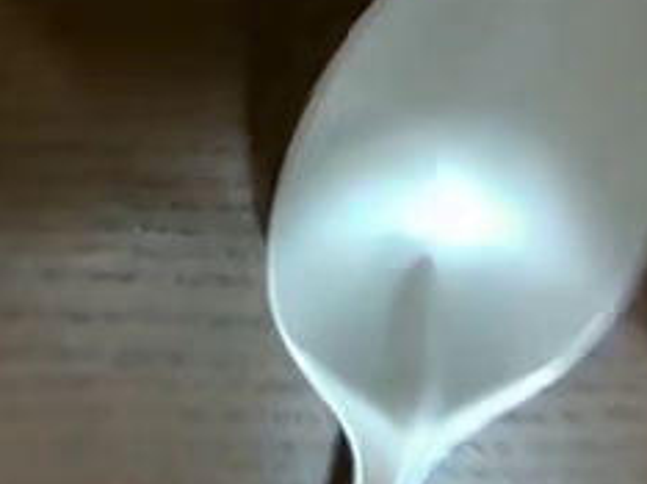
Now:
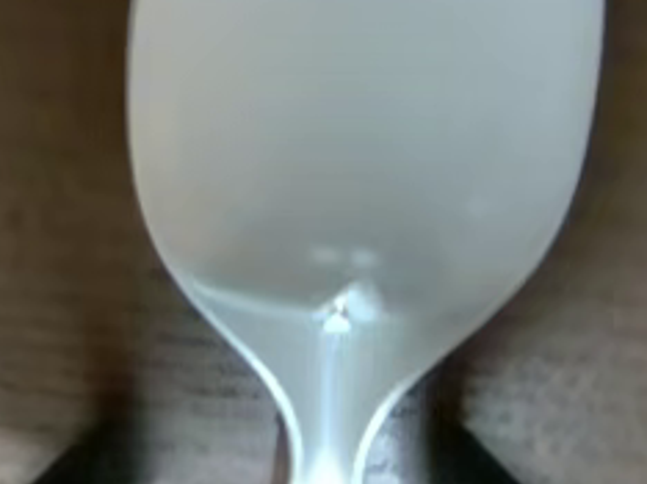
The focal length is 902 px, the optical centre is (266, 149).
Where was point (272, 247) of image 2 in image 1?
out of view
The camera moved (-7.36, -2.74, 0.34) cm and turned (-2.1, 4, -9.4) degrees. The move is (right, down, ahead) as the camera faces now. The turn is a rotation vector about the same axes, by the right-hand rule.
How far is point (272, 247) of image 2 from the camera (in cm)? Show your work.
Same point in image 1: out of view, so can't triangulate
Estimated depth ≈ 7.6 cm
